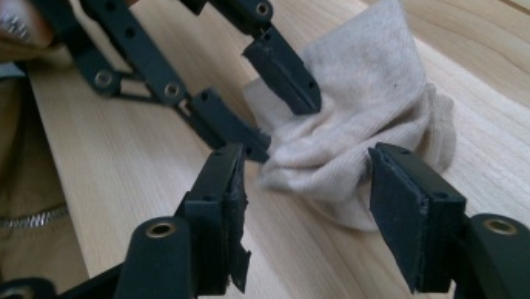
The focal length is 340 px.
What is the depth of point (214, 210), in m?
0.07
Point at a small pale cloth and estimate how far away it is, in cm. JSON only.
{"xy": [382, 107], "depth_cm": 11.3}
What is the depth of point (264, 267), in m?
0.15
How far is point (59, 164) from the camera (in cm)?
21.0
